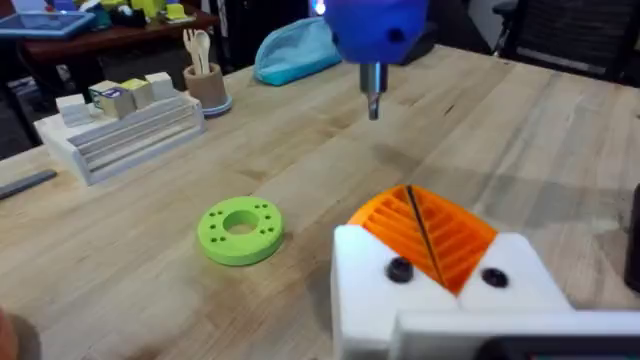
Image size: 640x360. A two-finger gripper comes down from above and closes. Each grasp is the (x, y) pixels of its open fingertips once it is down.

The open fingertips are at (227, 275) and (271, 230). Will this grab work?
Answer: No

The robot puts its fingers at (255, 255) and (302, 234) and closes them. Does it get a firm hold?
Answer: No

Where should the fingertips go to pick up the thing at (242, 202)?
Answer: [[190, 247], [241, 232]]

